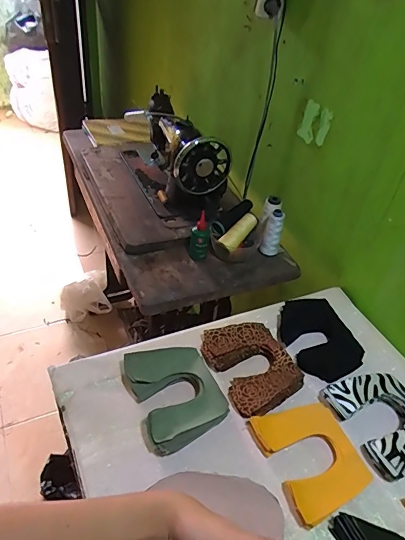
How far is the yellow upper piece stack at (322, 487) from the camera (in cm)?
60.0
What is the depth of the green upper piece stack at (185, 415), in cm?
65.2
